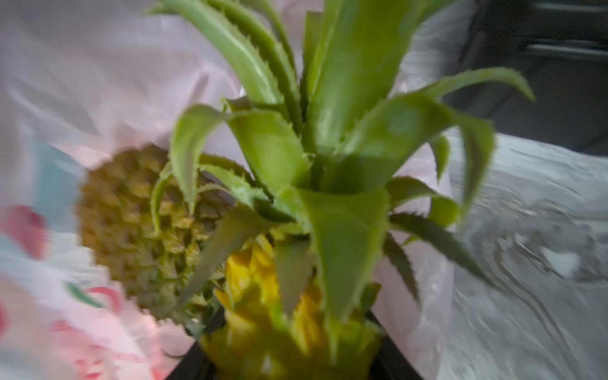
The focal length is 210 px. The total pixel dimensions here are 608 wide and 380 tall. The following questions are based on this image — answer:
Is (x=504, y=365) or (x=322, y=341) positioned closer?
(x=322, y=341)

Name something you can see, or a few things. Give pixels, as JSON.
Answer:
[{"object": "brown pineapple", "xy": [132, 213]}, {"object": "yellow pineapple", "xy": [260, 272]}]

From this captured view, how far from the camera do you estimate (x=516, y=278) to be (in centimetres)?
16.5

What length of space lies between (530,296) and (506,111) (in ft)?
0.450

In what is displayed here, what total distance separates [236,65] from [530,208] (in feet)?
0.811

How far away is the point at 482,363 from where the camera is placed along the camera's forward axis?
15.4cm

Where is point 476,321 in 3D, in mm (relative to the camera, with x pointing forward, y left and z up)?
(162, -138, -96)

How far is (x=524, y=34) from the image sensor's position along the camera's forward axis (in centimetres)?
14.7

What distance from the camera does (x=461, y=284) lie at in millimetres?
170

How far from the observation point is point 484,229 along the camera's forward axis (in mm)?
179

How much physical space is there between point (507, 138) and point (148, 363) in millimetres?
372

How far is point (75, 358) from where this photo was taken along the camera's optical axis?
190 millimetres

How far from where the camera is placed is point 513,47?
0.513 feet

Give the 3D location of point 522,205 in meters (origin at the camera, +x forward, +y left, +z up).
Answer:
(0.179, -0.192, -0.015)

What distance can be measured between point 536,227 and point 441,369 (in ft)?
0.426

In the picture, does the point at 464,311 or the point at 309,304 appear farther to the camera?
the point at 464,311

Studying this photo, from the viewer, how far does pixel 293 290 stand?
6.3 centimetres
